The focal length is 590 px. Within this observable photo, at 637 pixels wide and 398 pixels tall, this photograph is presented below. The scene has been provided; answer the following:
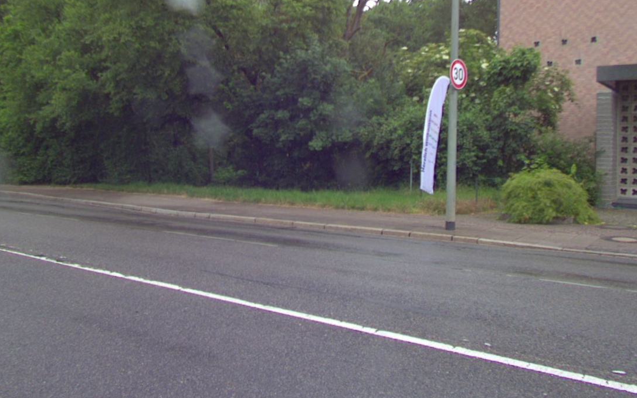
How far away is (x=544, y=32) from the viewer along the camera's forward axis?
22602 millimetres

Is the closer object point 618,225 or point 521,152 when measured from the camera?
point 618,225

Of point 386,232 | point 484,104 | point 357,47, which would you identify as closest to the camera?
point 386,232

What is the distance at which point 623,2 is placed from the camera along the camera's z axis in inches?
833

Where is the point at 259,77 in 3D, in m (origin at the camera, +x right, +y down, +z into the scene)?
(-2.16, -4.31, 20.94)

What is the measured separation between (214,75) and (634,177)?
14.6m

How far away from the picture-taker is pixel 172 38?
18780 mm

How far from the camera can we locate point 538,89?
67.5ft

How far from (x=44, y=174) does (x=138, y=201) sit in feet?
40.6

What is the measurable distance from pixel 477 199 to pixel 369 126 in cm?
463

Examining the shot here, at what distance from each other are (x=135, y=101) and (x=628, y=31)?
18631 millimetres

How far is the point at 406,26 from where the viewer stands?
5902 centimetres

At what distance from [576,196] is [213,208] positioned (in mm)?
9664

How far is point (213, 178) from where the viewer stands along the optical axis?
34.7 m

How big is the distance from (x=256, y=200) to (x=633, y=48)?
14.1 metres

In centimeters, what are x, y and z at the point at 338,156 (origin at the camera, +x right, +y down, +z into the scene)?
(70, -151, 2165)

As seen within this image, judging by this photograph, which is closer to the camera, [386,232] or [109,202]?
[386,232]

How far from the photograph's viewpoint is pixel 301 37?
21.2m

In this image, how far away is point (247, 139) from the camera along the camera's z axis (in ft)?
77.0

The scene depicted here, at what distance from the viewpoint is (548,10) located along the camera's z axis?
22479 millimetres

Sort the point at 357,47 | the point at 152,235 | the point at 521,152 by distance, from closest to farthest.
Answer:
the point at 152,235
the point at 521,152
the point at 357,47

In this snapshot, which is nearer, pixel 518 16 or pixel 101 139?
pixel 518 16

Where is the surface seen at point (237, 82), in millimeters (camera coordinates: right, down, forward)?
(-2925, -4079, 20719)
